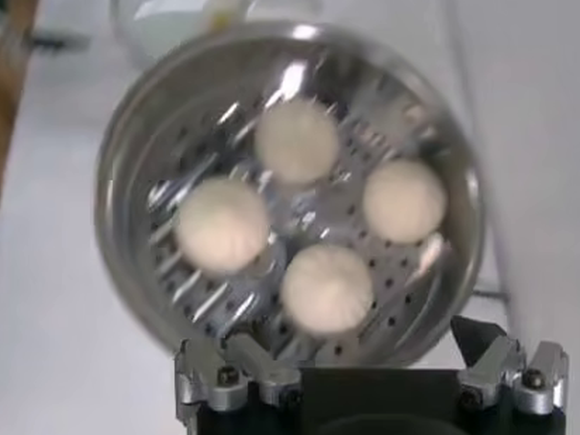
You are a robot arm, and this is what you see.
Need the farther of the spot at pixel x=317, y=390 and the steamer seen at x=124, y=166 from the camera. steamer seen at x=124, y=166
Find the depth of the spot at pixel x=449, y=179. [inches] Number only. 14.7
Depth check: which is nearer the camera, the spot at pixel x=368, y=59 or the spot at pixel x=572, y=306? spot at pixel x=368, y=59
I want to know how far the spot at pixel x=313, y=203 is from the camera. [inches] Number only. 15.3
